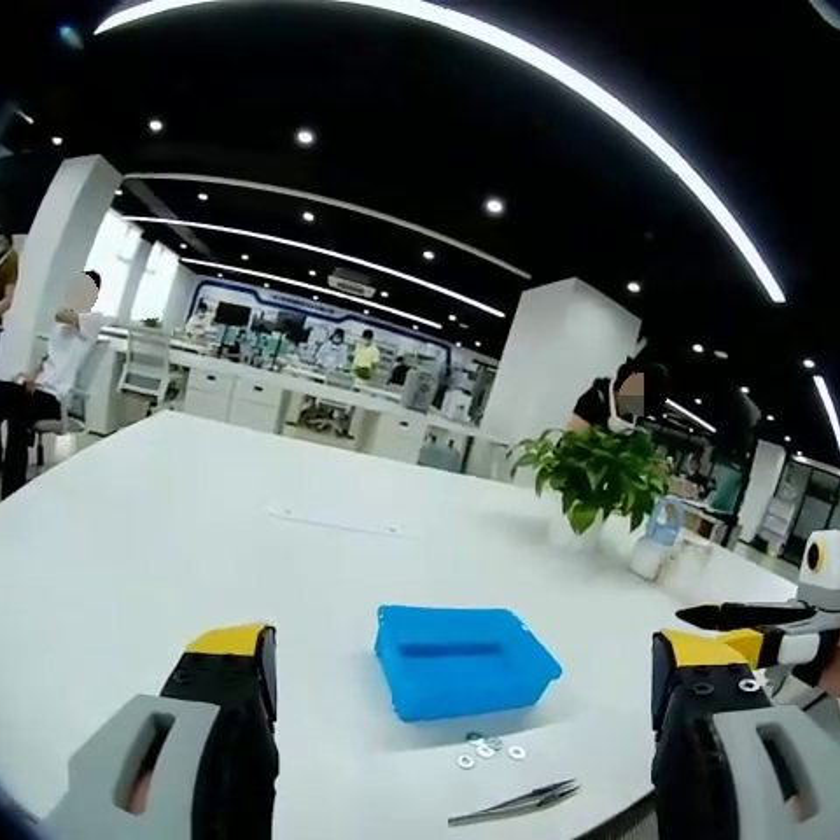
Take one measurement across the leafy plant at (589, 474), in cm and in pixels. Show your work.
True span ≈ 21.4 cm
Edge pixels: (587, 429), (593, 522)
Span in the image = √((593 - 587)² + (522 - 429)²) = 93 px
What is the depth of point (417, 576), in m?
0.536
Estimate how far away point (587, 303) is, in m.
3.009
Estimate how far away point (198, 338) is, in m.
3.942
